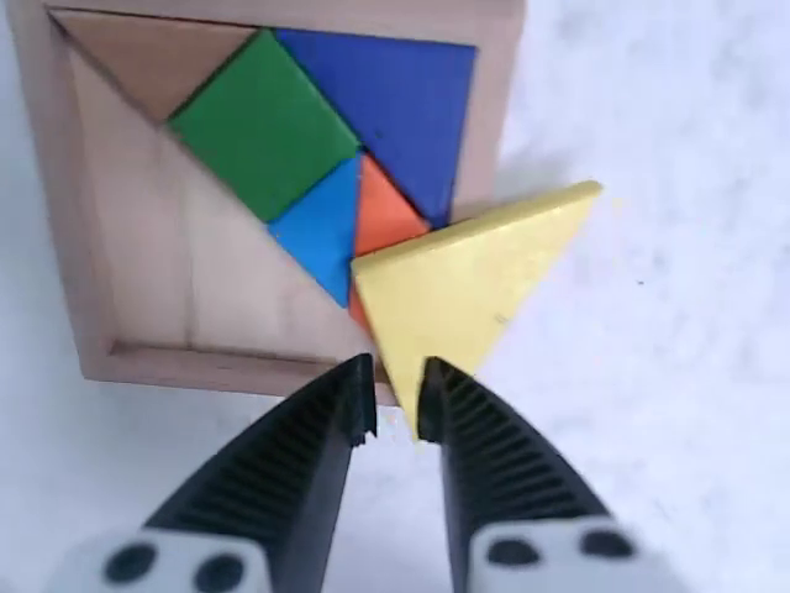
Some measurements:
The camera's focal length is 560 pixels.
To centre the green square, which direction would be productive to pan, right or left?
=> left
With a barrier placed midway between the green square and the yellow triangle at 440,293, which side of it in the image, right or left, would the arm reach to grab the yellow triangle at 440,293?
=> right
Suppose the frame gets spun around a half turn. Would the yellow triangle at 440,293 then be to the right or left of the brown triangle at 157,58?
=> left
